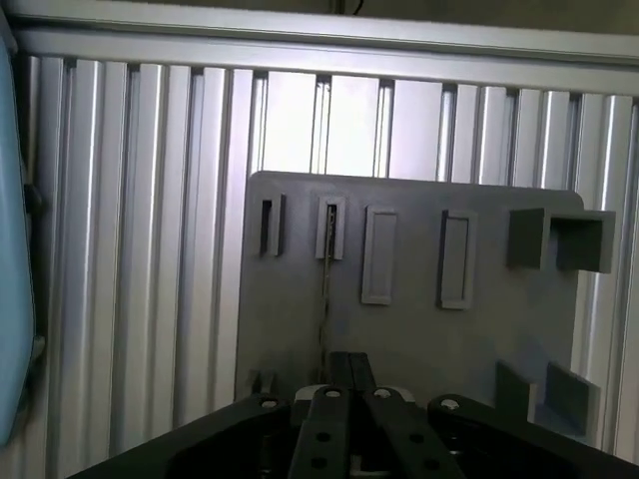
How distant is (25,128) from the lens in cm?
24.4

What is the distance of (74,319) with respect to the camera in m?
0.248

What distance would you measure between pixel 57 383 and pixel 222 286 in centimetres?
12.4

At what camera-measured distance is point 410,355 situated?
24.1cm

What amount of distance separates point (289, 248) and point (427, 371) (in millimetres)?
114

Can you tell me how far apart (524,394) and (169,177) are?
0.794 feet

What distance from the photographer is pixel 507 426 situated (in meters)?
0.091

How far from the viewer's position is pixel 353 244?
23.9 cm

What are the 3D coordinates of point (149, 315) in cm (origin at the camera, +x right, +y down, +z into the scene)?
(-10.7, 4.6, 24.8)

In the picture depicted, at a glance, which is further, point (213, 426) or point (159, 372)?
point (159, 372)

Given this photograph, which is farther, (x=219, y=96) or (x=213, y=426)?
(x=219, y=96)

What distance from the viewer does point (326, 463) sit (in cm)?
7.5

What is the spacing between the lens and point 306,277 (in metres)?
0.240

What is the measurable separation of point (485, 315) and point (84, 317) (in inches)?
9.91

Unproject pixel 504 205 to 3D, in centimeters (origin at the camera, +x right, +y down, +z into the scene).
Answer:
(11.4, -2.4, 24.0)

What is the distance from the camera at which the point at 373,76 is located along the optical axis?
0.246m

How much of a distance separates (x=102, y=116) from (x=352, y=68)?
0.527 feet

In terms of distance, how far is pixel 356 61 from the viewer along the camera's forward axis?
0.245 m

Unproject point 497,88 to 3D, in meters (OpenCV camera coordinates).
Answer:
(0.113, -0.098, 0.246)
